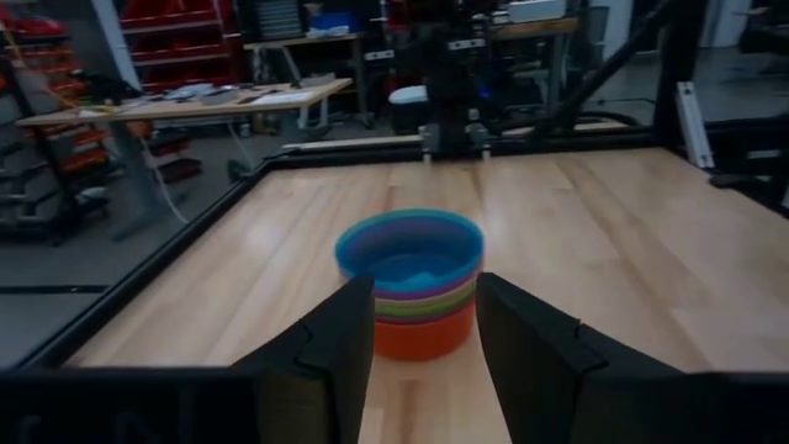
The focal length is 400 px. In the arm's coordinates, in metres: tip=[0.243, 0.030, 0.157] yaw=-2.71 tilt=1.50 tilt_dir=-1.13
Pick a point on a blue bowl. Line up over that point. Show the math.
Blue bowl: at (409, 252)
Going straight down, the gripper lands: below the picture
Offset right in the picture ≈ -0.011 m
Offset up in the picture ≈ 0.241 m
Picture right, in the arm's axes = (cos(yaw), sin(yaw)) = (cos(-2.71), sin(-2.71)) = (-0.908, -0.418)
Picture up, in the arm's axes = (-sin(yaw), cos(yaw)) = (0.418, -0.908)
Move = offset right · picture right + offset up · picture up = -0.011 · (-0.908, -0.418) + 0.241 · (0.418, -0.908) = (0.111, -0.214) m
New position = tip + move = (0.243, 0.030) + (0.111, -0.214) = (0.354, -0.184) m
Distance to move = √(0.111² + (-0.214)²) = 0.241 m
Lined up before moving (within 0.02 m)? 0.241 ≥ 0.02, so no
